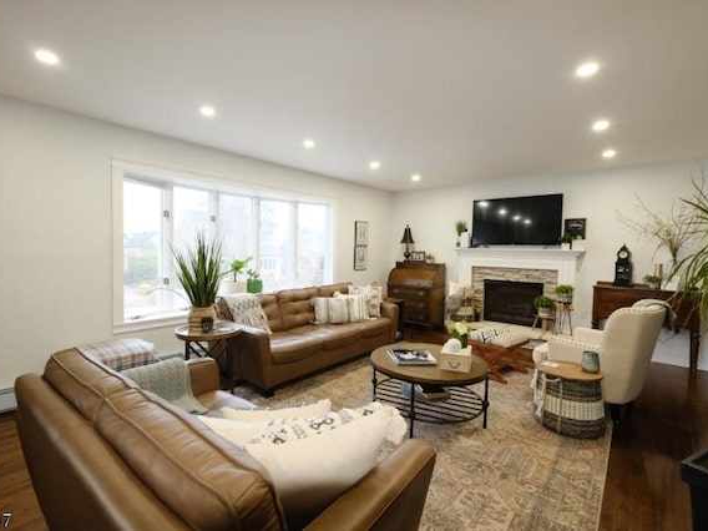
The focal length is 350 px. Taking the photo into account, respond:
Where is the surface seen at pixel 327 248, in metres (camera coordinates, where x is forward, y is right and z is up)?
(5.87, -0.46, 0.28)

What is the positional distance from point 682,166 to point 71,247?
6.73 meters

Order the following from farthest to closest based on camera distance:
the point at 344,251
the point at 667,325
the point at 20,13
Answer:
the point at 344,251 → the point at 667,325 → the point at 20,13

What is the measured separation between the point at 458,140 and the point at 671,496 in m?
3.17

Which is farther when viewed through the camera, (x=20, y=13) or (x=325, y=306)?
(x=325, y=306)

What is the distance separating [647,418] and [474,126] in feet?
9.65

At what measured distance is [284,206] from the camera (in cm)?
530

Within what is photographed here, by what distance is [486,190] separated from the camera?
5.85 metres

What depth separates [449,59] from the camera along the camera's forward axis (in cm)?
214

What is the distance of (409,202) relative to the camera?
22.2 feet

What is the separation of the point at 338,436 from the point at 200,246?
2.31 meters

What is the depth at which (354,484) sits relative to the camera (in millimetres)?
1005

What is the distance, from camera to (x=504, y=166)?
4.79 meters

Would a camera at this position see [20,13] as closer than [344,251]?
Yes

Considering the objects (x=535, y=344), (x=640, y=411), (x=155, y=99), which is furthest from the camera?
(x=535, y=344)

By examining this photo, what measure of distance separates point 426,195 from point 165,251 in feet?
14.8

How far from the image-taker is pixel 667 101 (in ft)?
8.86

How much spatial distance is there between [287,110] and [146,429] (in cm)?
264

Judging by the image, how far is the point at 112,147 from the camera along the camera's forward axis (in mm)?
3240

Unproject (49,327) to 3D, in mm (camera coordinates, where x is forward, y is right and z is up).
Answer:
(2934, -2626, -530)

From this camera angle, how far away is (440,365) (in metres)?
2.72

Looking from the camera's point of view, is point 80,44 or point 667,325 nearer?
point 80,44

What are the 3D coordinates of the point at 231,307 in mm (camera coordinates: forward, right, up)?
(3455, -1227, -414)
